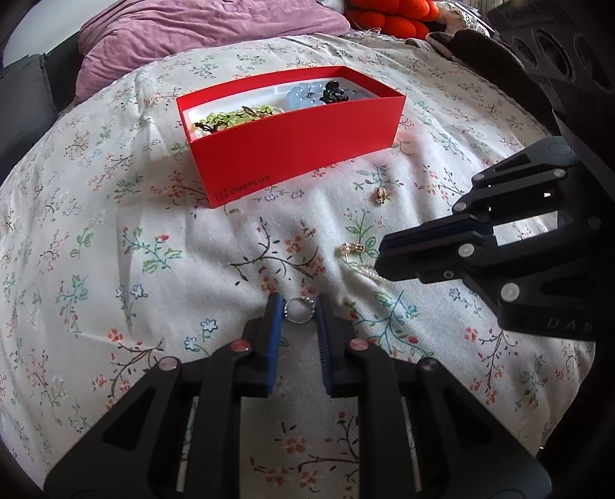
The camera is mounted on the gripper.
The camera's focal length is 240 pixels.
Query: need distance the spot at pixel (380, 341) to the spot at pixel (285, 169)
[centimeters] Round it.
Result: Roughly 13 cm
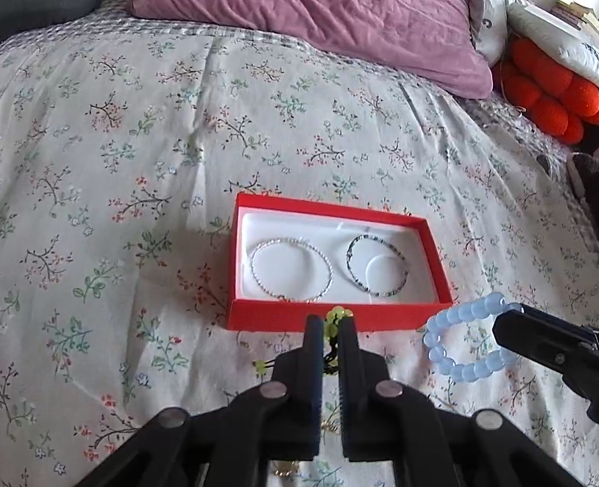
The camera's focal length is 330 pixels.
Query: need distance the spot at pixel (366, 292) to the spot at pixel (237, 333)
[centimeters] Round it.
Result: Roughly 11 cm
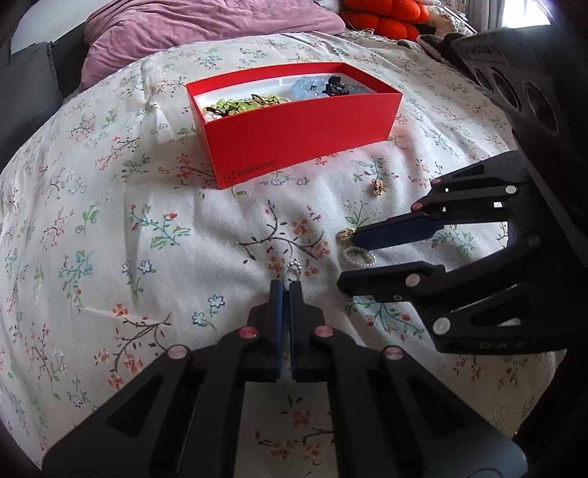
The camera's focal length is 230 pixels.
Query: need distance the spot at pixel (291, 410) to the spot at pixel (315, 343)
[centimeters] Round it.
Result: Roughly 4 cm
